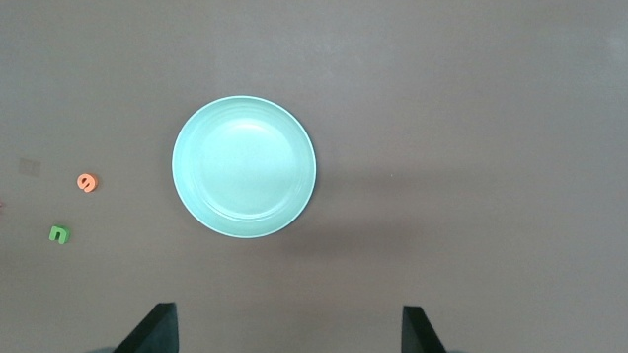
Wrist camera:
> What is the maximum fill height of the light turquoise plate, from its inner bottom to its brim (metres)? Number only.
0.02
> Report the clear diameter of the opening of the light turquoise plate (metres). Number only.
0.19
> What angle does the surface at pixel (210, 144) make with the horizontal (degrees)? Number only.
6
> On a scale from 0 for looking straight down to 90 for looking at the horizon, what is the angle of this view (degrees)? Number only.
9
